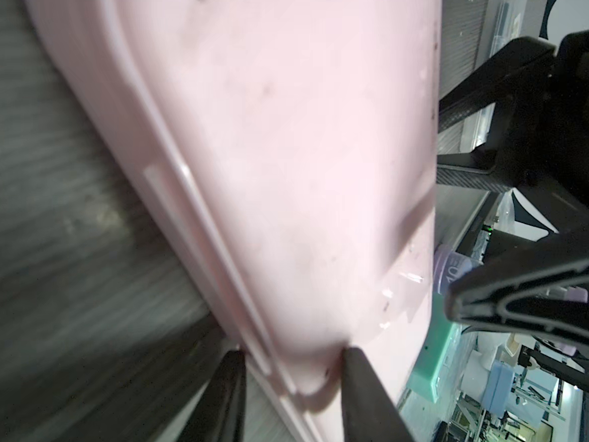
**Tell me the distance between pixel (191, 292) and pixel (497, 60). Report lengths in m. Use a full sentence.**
The segment joining pixel (191, 292) and pixel (497, 60) has a length of 0.146 m.

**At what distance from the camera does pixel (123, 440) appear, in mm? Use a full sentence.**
Seen from the camera, pixel (123, 440) lies at a depth of 82 mm.

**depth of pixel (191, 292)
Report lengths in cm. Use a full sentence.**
Pixel (191, 292) sits 8.4 cm from the camera.

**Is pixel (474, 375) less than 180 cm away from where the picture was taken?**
Yes

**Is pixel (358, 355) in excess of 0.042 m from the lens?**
Yes

